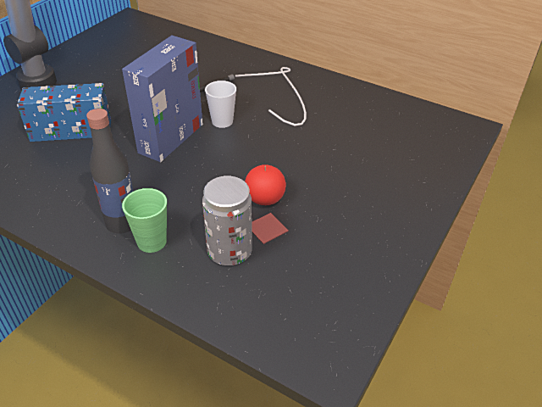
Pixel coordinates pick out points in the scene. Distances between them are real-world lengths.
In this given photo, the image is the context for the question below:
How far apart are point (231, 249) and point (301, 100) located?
516 mm

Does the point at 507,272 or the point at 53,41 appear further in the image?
the point at 507,272

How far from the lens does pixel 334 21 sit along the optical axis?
1396 mm

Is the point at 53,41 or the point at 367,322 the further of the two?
the point at 53,41

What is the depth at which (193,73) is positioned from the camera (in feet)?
3.712

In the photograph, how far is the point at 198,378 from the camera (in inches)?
64.28

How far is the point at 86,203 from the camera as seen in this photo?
1.049m

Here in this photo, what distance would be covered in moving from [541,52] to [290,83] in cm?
228.3

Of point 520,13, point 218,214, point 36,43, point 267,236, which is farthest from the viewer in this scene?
point 36,43

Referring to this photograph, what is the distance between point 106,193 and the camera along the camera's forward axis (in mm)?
931

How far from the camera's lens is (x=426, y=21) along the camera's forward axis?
1274mm

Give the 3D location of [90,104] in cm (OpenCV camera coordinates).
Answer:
(-36.4, -19.9, 113.9)

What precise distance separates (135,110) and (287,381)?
1.920 ft

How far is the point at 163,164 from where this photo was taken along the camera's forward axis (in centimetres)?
113.6

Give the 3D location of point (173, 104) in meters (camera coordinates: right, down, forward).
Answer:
(-0.191, -0.193, 1.106)

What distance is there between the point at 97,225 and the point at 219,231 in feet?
0.858

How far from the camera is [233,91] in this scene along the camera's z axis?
1.206 meters

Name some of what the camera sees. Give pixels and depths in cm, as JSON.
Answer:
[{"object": "tile", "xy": [268, 228], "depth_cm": 100.7}, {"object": "jar", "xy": [228, 220], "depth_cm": 86.5}]
